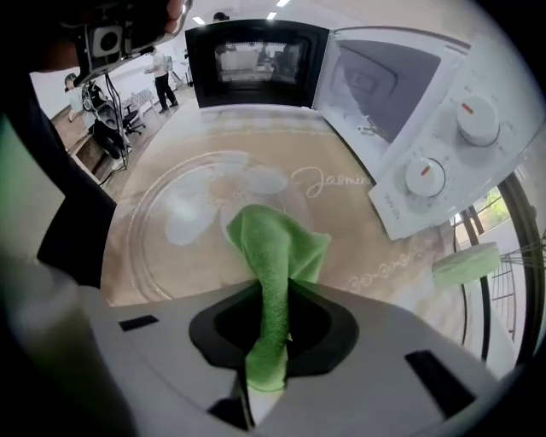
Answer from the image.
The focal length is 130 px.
> Work out how far the cloth at pixel (x=274, y=247) is from the camera's viewpoint. Roughly is fine. Tell me briefly.
104 mm, roughly.
> Work out how far the spot at pixel (x=386, y=219) is from the camera's viewpoint. Roughly is fine. Tell me briefly.
140 mm, roughly.
> Work out how far the spot at pixel (x=202, y=167) is from the camera's viewpoint. Roughly is fine. Tell me briefly.
187 mm, roughly.
> Work out how far the spot at pixel (x=310, y=240) is from the camera's viewpoint. Roughly is fine. Tell me briefly.
117 mm, roughly.
> Work out how far the spot at pixel (x=377, y=142) is from the camera's viewpoint. Roughly is fine. Tell me briefly.
226 mm, roughly.
> Work out how far the spot at pixel (x=320, y=178) is from the camera's viewpoint. Roughly is fine. Tell me briefly.
195 mm, roughly.
> Which is the more faraway one, the spot at pixel (x=335, y=227) or the spot at pixel (x=270, y=228)? Answer in a sentence.
That would be the spot at pixel (x=335, y=227).
> How far apart, point to point, are the spot at pixel (x=310, y=240) and the cloth at pixel (x=274, y=247)? Roughly is fine. Tell me briefly.
~36 mm
